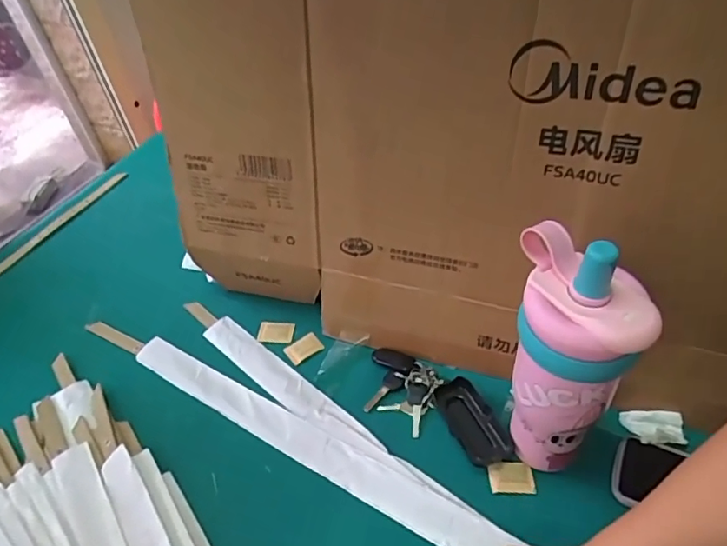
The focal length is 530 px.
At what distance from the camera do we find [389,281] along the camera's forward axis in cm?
69.3

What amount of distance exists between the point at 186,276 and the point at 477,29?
24.38 inches

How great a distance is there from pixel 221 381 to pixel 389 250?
0.957ft

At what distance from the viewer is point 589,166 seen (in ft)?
1.733

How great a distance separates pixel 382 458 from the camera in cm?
62.0

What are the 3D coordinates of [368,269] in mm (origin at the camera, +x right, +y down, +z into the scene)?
(7, -4, 697)

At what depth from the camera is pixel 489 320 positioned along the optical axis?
0.665 meters

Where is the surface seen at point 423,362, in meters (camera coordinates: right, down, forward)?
(0.080, 0.119, 0.713)

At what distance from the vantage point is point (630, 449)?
603mm

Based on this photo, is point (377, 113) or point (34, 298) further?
point (34, 298)

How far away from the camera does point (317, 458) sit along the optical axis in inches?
25.11

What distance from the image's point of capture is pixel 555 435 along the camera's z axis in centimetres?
53.9

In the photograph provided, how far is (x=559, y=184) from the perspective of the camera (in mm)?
548

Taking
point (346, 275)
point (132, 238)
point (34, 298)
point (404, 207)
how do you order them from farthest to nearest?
point (132, 238) → point (34, 298) → point (346, 275) → point (404, 207)

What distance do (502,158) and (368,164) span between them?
14.8 cm

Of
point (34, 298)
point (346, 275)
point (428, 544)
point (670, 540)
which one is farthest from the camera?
point (34, 298)

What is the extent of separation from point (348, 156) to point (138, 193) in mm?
603

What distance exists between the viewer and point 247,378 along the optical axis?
731 mm

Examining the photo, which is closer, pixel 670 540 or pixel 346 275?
pixel 670 540

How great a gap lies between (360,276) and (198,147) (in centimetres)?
26.6

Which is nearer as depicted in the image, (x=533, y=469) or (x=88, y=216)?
(x=533, y=469)

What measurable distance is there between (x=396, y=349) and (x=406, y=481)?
186mm

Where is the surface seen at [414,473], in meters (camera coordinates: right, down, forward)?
(0.058, 0.227, 0.606)
